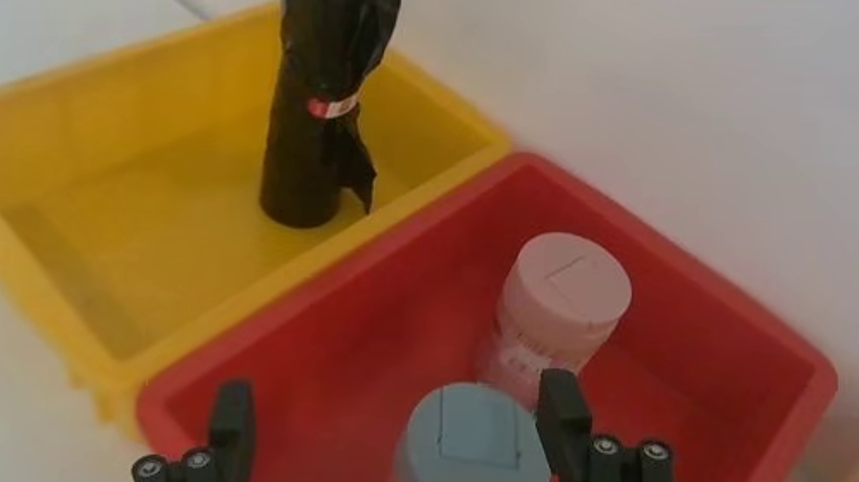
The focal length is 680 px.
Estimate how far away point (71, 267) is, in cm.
34.0
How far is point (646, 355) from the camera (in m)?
0.344
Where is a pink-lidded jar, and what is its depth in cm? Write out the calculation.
Pixel: (563, 300)
Endpoints: (502, 290), (598, 347)
Apparent size = sqrt((598 - 502)^2 + (347 - 290)^2) = 112 px
Real size ≈ 4.6 cm
Depth = focal length * real size / apparent size = 680 * 4.6 / 112 = 27.9 cm
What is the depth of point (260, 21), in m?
0.399
